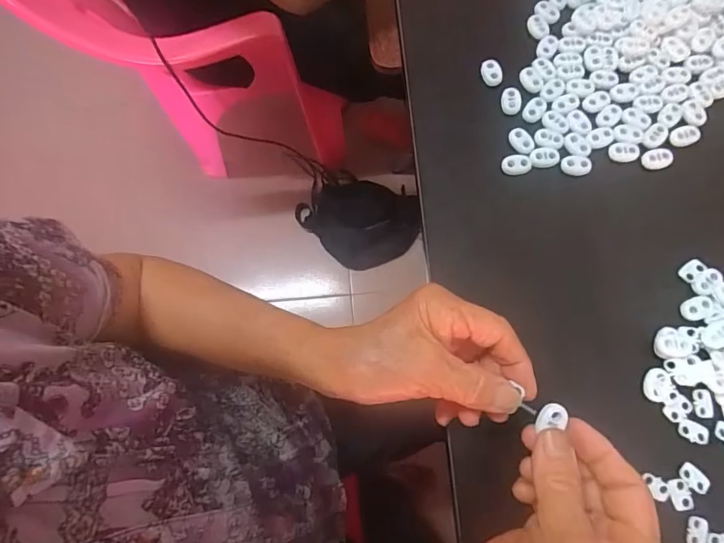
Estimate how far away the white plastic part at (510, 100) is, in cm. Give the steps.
Opposite edges: (511, 87), (511, 115)
True size ~ 2.3 cm
Size in the image = 115 - 87 = 28 px
Focal length ~ 430 px
Distance = focal length * true size / size in the image = 430 * 2.3 / 28 = 35.3 cm
